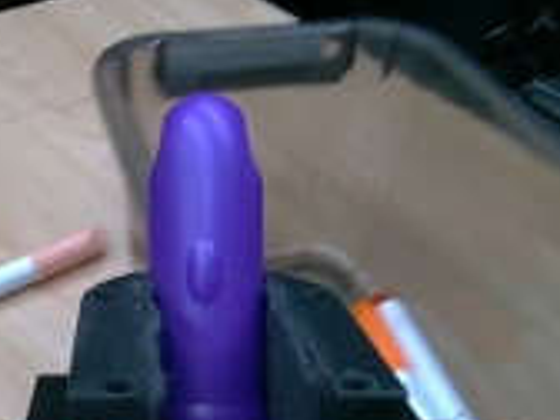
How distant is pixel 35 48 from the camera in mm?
560

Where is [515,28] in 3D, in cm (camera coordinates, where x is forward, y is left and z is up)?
(185.0, -52.8, 41.3)

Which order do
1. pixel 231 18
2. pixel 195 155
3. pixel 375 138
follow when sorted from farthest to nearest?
pixel 231 18 > pixel 375 138 > pixel 195 155

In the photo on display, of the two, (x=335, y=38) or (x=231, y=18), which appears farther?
(x=231, y=18)

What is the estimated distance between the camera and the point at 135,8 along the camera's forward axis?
63.7 cm

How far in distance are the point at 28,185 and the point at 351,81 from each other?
0.201 meters

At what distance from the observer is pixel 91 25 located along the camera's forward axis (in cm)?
60.5

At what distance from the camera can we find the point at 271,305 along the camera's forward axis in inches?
3.89

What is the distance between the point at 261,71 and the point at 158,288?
0.259 metres

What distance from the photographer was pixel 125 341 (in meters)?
0.081

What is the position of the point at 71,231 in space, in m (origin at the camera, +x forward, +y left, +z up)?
(0.405, 0.119, -0.012)

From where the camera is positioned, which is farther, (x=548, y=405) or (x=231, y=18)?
(x=231, y=18)

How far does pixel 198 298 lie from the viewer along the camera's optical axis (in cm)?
9.8

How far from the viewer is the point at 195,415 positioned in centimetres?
9.3

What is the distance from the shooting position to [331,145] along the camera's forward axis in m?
0.388

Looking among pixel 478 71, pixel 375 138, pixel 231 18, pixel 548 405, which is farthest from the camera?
pixel 231 18

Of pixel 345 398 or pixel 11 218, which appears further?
pixel 11 218

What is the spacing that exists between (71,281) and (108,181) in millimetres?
92

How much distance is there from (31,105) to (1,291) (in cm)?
19.4

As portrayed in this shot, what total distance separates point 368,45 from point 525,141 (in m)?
0.092

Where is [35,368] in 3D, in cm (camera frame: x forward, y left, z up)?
(32.5, 11.6, -7.5)

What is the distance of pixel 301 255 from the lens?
417mm
